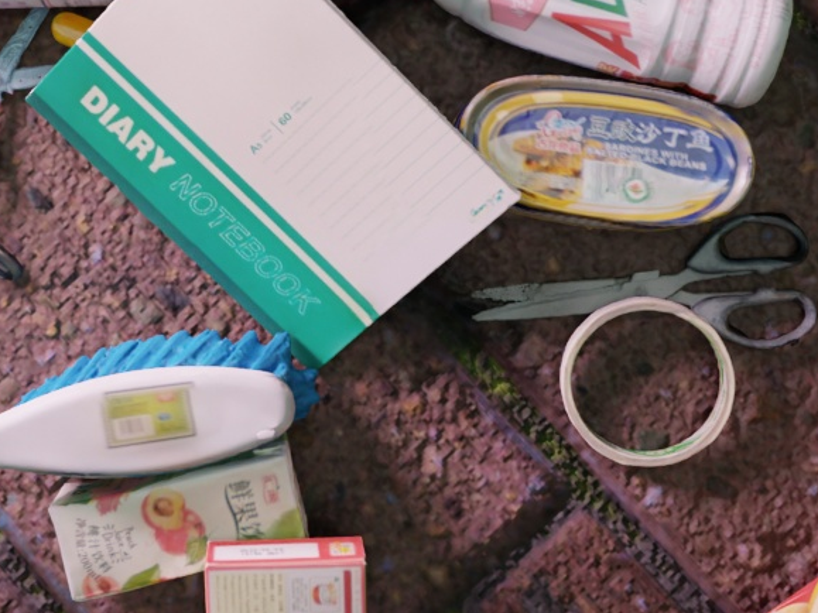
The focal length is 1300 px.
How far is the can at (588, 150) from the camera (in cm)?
66.2
